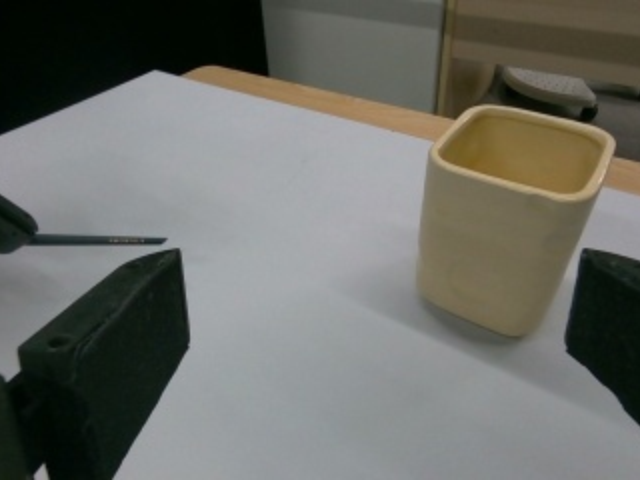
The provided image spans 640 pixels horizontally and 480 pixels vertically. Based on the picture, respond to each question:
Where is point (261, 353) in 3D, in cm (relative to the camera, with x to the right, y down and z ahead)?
(-3.6, 6.9, 26.7)

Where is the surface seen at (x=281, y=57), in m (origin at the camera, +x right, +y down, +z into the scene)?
(-0.160, -0.758, 1.803)

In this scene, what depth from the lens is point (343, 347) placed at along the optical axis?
26.6cm

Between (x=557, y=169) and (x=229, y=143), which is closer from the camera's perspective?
(x=557, y=169)

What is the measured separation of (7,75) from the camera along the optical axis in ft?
3.689

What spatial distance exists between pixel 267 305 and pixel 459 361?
128mm

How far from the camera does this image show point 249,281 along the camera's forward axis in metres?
0.314

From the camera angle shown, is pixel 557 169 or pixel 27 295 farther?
pixel 27 295

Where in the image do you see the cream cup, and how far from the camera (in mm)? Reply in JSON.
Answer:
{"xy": [515, 215], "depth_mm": 200}

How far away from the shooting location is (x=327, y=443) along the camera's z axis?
222mm

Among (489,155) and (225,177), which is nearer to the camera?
(489,155)

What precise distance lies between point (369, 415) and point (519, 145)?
18.1cm

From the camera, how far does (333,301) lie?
11.56 inches

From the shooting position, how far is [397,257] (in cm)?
32.1

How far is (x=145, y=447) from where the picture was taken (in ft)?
0.752

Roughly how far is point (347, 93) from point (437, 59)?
0.394 meters

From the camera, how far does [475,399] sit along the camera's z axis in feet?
0.763

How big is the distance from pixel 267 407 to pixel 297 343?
4.4 centimetres
